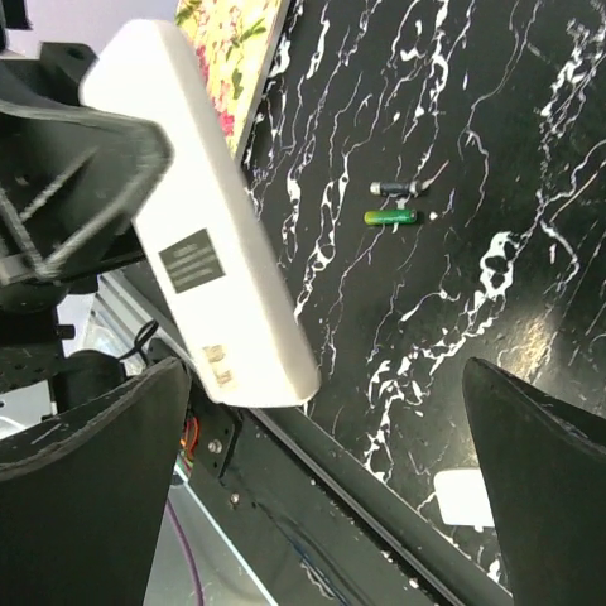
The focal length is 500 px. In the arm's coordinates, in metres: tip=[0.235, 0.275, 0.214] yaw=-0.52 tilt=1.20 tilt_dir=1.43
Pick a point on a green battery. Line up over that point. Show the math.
Green battery: pixel (374, 217)
Spot straight below the gripper: (563, 380)
Error right in the picture ≈ -0.124 m
Error up in the picture ≈ 0.128 m
Picture right, in the arm's axes = (cos(yaw), sin(yaw)) = (cos(-0.52), sin(-0.52)) = (0.868, -0.497)
Picture up, in the arm's axes = (-sin(yaw), cos(yaw)) = (0.497, 0.868)
Move = error right * picture right + error up * picture up = -0.124 * (0.868, -0.497) + 0.128 * (0.497, 0.868) = (-0.044, 0.173) m
Goal = tip + move = (0.235, 0.275) + (-0.044, 0.173) = (0.191, 0.448) m
Length of the move = sqrt((-0.044)^2 + 0.173^2) = 0.179 m
Lined up already (within 0.02 m)? 0.179 >= 0.02, so no
